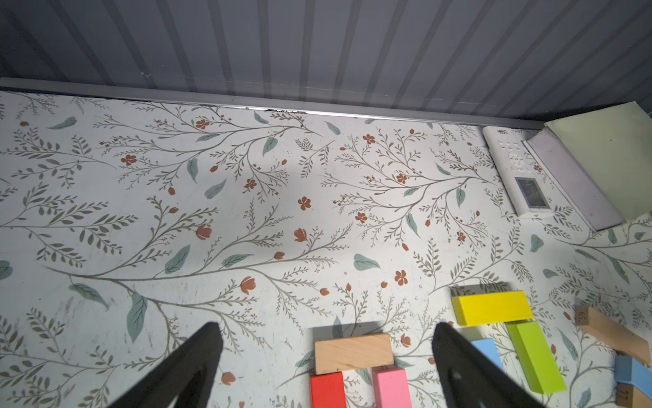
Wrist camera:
Operator: If this photo is mirrored horizontally, which side of the light blue block at (487,346) will the tan block at (592,325) be on, left or right?
A: left B: right
Robot: A
Operator: In the camera image, the light blue block at (487,346) is present on which side of the tan block at (592,325): right or left?
A: left B: right
Robot: A
